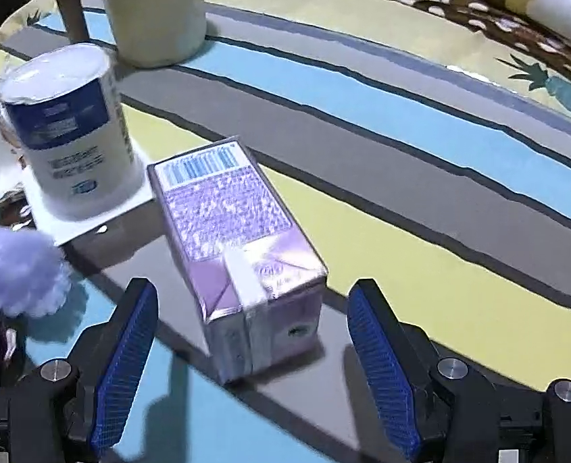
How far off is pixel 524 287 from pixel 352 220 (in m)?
0.089

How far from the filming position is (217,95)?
0.856ft

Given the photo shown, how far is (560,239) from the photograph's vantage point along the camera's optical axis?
182 mm

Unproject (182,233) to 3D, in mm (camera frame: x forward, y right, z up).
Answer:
(124, -31, -1)

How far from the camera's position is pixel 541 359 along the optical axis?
5.71 inches

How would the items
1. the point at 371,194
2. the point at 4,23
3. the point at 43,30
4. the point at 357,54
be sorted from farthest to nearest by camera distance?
1. the point at 4,23
2. the point at 43,30
3. the point at 357,54
4. the point at 371,194

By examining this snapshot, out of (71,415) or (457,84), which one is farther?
(457,84)

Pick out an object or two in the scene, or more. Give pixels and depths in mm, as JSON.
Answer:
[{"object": "purple carton", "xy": [239, 258], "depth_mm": 118}]

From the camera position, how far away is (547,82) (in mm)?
414

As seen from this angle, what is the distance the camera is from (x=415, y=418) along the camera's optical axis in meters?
0.073

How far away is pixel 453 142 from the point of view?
229 millimetres

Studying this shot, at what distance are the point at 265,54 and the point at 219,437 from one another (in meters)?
0.263

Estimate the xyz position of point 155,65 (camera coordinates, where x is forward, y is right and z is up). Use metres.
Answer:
(0.288, -0.098, 0.126)

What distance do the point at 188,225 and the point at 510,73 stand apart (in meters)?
0.460

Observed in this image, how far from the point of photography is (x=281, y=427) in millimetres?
136

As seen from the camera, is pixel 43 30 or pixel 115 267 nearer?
pixel 115 267

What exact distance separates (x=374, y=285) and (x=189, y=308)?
0.273 feet

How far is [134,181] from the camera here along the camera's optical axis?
6.77 inches
